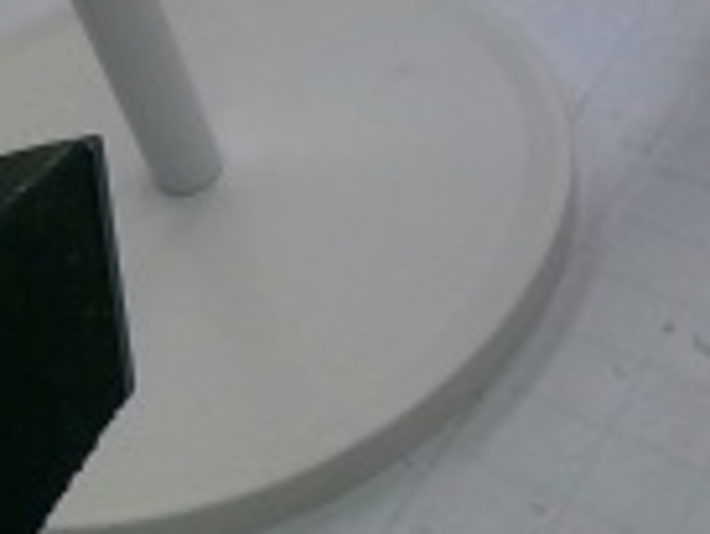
* **Euclidean distance the surface at (391, 12) to the surface at (697, 355):** 6.1 inches.
* **excess range of the surface at (391, 12) relative to the surface at (168, 422):** 3.6 inches.
* **camera proximity the surface at (474, 163) vs the surface at (246, 7):** The surface at (474, 163).
* **measured depth of the surface at (697, 355):** 10.2 inches.
* **line length the surface at (168, 422) to the surface at (355, 526):** 1.9 inches.
* **the surface at (355, 526) camera distance:** 9.9 inches.
* **the surface at (577, 38) camera range:** 13.6 inches.
* **the surface at (474, 163) / the surface at (577, 38) distance:** 2.9 inches.
